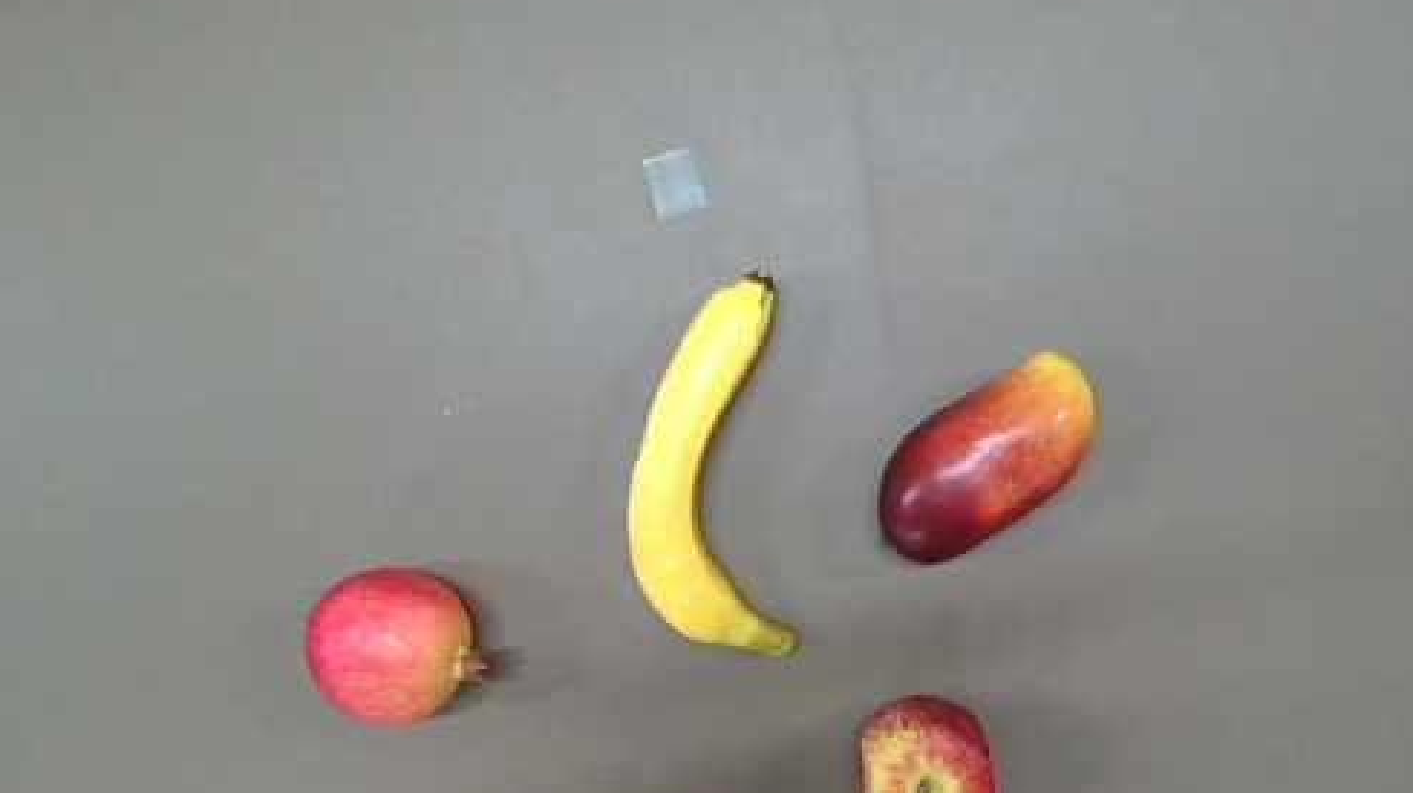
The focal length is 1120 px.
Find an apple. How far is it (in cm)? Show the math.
Pixel: (927, 774)
Edges: (863, 779), (992, 763)
Apparent size = √((992 - 863)² + (779 - 763)²) = 130 px
Actual size ≈ 6.1 cm
Distance from the camera = focal length · actual size / apparent size = 1120 · 6.1 / 130 = 52.6 cm
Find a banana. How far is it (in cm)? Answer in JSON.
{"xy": [687, 474], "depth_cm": 54.2}
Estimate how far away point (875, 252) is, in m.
0.556
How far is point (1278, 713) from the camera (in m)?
0.589
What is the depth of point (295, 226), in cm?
56.0
